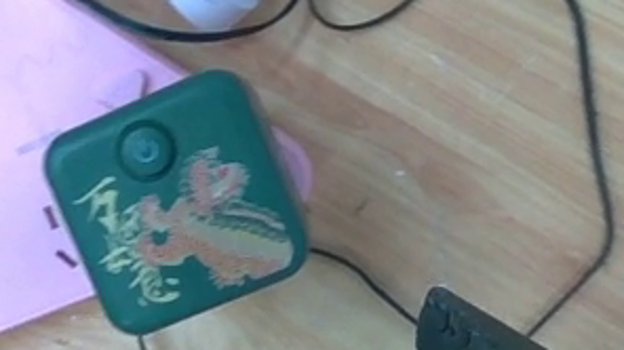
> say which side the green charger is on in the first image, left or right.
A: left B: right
A: left
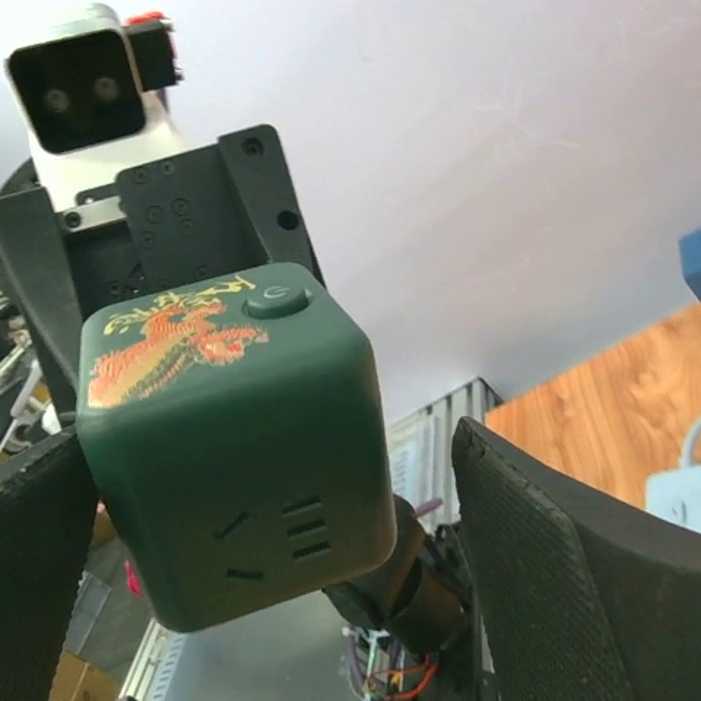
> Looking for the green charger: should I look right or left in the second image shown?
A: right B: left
B: left
